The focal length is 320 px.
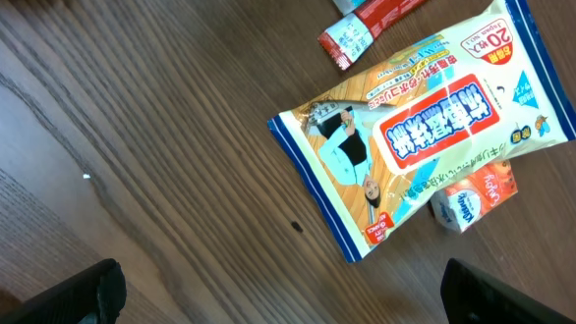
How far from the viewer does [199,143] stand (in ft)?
0.803

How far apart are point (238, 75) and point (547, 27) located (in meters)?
0.296

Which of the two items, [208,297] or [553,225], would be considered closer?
[208,297]

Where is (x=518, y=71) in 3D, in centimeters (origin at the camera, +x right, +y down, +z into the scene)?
(18.0, -7.1, 24.9)

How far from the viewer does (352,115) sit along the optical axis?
0.810 ft

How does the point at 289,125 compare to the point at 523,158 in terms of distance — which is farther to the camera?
the point at 523,158

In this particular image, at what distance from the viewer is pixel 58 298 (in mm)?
69

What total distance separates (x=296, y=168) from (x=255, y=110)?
0.058 metres

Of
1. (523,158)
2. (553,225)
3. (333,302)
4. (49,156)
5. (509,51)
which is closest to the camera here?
(49,156)

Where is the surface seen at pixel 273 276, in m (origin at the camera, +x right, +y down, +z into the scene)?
(-0.013, 0.100, 0.278)

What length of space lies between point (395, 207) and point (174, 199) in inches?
6.97

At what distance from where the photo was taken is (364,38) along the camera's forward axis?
250 millimetres

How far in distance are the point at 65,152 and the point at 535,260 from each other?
46.1cm

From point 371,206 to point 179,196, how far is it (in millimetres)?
151

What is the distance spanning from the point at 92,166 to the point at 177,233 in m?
0.080

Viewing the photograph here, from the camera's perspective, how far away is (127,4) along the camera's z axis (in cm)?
21.8

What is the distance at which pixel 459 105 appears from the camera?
24.5 cm

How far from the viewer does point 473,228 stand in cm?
32.0

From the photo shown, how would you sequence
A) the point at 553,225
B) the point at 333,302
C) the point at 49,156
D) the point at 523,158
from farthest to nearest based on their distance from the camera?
the point at 553,225, the point at 523,158, the point at 333,302, the point at 49,156

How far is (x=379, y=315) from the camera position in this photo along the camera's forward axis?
31.1 centimetres

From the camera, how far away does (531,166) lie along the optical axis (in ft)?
1.065

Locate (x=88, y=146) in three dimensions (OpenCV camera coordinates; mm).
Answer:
(-144, -11, 227)

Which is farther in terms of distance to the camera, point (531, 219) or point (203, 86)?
point (531, 219)
